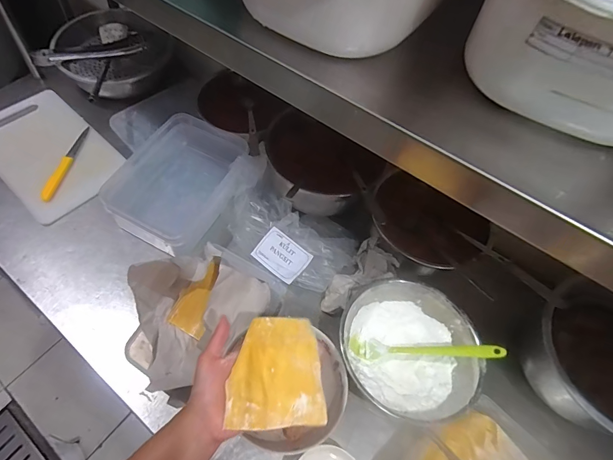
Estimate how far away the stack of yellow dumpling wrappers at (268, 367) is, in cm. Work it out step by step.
Endpoints: (273, 317), (273, 430)
True size ≈ 12.7 cm
Size in pixels = 430 - 317 = 113 px
Focal length ≈ 360 px
Depth = focal length · true size / size in pixels = 360 · 12.7 / 113 = 40.5 cm
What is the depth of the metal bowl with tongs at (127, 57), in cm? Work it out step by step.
Endpoints: (63, 24), (155, 84)
True size ≈ 24.1 cm
Size in pixels = √((155 - 63)² + (84 - 24)²) = 110 px
Depth = focal length · true size / size in pixels = 360 · 24.1 / 110 = 78.9 cm
